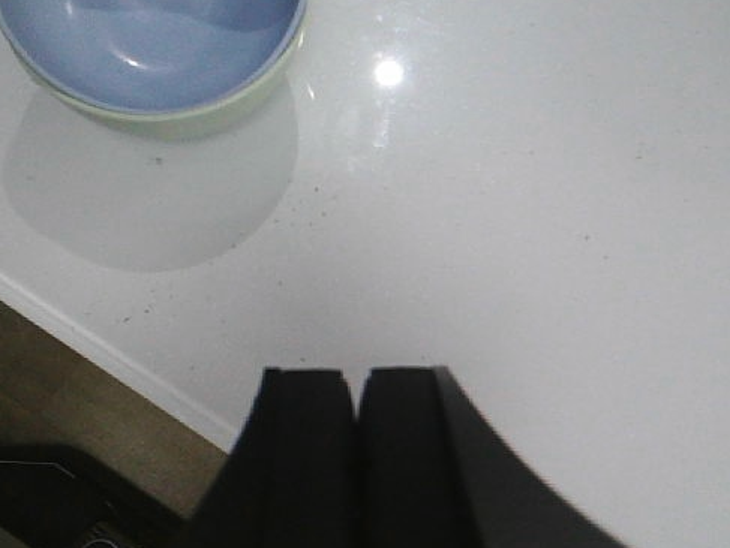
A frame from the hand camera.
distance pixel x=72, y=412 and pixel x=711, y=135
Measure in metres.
I get 0.945 m.
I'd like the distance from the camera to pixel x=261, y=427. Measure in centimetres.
Estimated at 9.9 cm.
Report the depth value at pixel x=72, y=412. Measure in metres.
1.063 m or so.
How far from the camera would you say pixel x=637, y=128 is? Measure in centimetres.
Approximately 37.6 cm.
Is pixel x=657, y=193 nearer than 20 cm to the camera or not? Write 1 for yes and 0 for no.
0
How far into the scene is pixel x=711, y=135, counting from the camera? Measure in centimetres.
The camera is 37.7 cm from pixel x=711, y=135.
